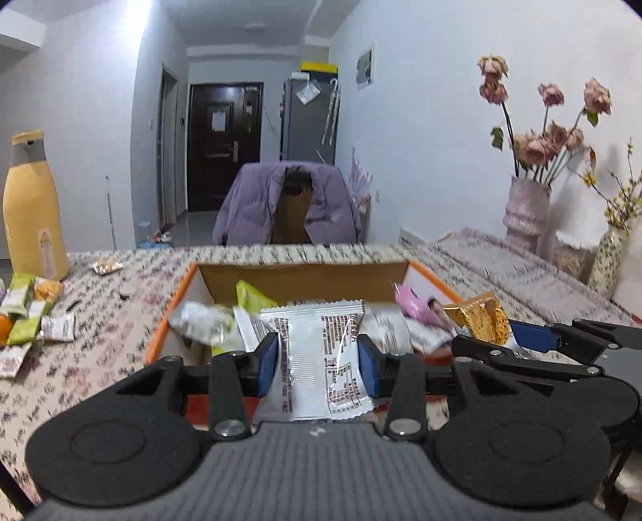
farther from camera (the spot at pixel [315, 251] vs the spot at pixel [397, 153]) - The spot at pixel [397, 153]
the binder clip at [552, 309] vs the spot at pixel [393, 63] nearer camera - Not visible
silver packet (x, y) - [321, 353]
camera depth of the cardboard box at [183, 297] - 1 ft
